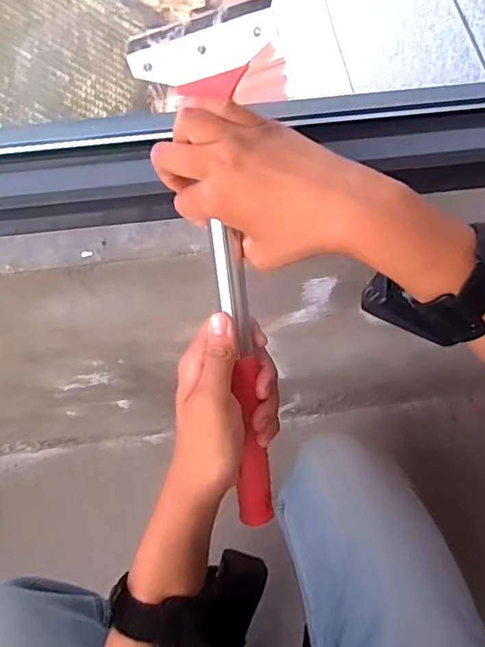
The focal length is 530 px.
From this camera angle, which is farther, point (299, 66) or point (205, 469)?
point (299, 66)

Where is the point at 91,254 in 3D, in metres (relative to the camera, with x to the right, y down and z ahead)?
(-0.122, -0.057, 0.435)

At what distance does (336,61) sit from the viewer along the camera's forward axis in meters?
1.680

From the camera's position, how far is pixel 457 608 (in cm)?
56.3

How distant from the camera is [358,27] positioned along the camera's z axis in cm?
160.9

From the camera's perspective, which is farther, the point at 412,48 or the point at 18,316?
the point at 412,48

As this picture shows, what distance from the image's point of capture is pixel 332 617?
22.89 inches

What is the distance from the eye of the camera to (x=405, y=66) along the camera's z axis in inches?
43.45

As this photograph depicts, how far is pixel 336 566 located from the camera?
0.596 meters

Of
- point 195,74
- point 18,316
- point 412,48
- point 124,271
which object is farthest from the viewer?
point 412,48

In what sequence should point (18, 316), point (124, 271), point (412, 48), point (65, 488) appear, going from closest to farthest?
point (124, 271) → point (18, 316) → point (65, 488) → point (412, 48)

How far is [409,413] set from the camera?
941 millimetres

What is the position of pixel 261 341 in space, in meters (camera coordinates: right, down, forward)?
(0.014, 0.012, 0.373)

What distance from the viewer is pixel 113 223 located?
0.449 meters

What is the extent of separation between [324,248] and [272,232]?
33 millimetres

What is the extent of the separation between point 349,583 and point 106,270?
411 millimetres

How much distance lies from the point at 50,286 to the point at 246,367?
8.05 inches

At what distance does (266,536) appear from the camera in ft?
2.871

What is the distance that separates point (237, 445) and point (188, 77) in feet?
0.774

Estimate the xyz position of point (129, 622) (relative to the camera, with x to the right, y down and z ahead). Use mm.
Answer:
(-67, 177, 339)

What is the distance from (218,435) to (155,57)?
24.0 centimetres
